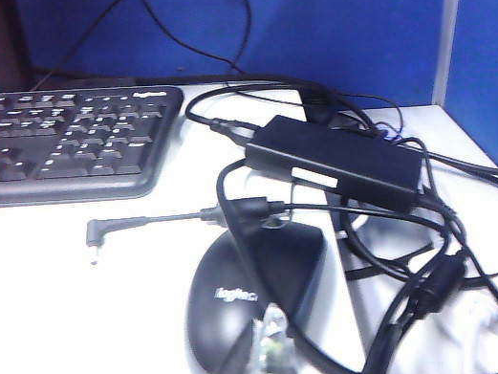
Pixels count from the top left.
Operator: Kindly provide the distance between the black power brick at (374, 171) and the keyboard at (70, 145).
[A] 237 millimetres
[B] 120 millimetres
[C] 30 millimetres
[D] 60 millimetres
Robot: A
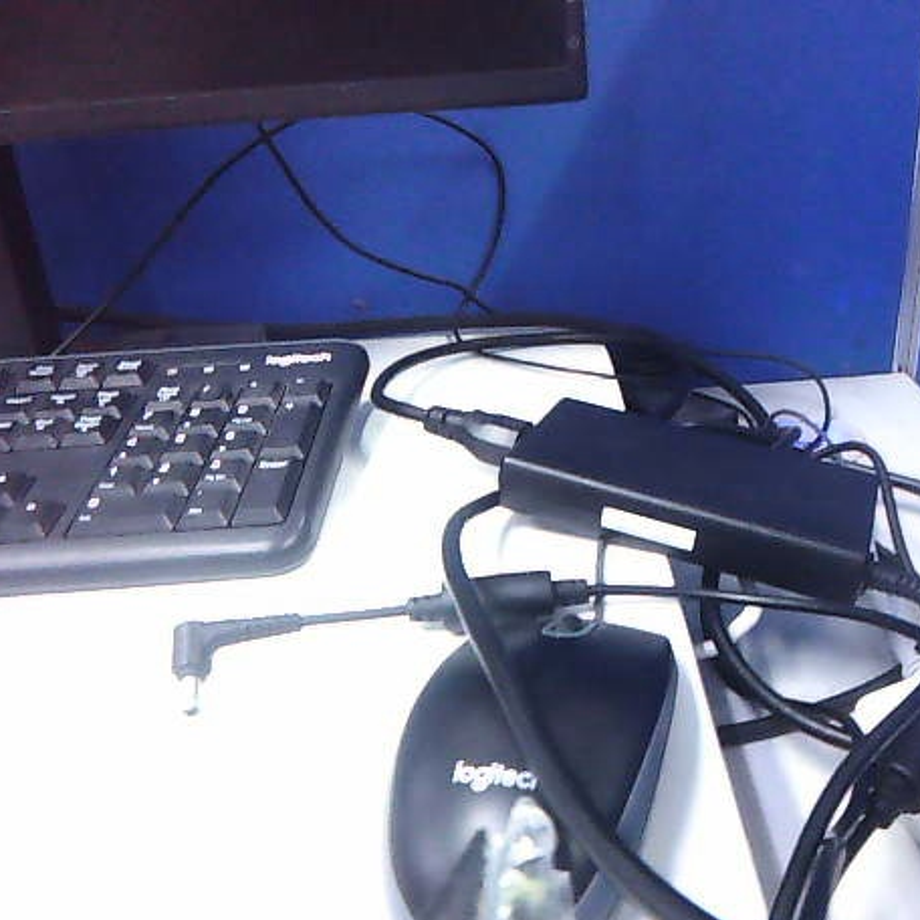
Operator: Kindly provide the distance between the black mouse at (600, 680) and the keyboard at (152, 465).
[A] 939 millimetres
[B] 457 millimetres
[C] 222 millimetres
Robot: C
